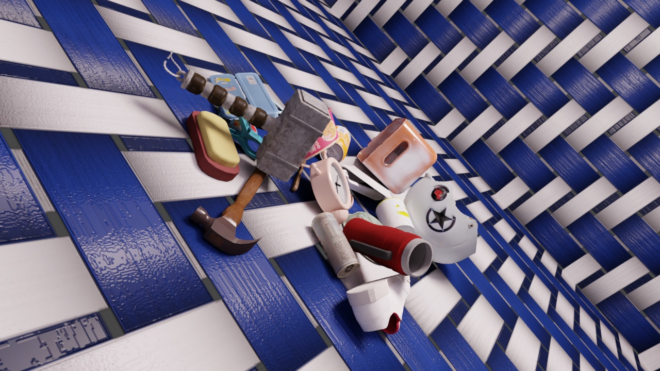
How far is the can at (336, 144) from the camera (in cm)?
135.7
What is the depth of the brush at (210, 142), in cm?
93.9
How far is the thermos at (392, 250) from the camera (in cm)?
99.0
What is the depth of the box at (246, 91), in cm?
111.7
